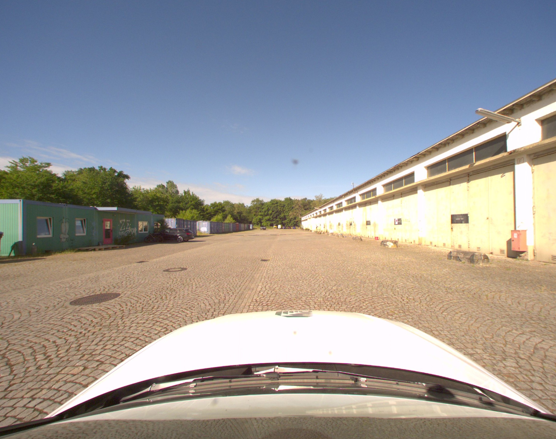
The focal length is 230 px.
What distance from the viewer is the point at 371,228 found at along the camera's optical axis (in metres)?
21.8

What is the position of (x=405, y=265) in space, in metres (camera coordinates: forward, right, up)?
(7.45, 4.39, -1.57)

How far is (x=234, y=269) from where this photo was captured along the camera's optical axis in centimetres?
808

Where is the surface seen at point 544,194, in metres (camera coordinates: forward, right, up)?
(7.03, 8.94, 0.83)

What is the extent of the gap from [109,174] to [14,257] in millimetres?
42746

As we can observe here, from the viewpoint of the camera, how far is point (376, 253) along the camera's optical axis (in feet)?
35.8

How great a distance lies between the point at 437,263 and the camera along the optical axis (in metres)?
7.46

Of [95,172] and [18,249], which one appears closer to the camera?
[18,249]

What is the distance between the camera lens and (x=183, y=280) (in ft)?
22.0

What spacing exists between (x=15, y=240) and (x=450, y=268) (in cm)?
2025

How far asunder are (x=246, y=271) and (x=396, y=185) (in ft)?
47.4

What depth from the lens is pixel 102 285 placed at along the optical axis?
635cm

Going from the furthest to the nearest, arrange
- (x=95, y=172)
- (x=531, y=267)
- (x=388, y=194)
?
(x=95, y=172), (x=388, y=194), (x=531, y=267)

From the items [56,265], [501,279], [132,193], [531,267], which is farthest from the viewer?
[132,193]

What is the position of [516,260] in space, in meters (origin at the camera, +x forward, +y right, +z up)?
(7.40, 8.41, -1.42)

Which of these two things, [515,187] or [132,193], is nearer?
[515,187]

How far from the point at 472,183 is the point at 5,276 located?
726 inches

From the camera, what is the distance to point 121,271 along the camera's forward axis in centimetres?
828

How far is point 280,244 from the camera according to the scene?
61.7ft

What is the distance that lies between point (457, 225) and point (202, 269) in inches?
478

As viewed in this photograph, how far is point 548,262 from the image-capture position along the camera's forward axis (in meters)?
6.74

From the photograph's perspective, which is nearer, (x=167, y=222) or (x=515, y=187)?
(x=515, y=187)

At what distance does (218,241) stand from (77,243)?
11.3 meters
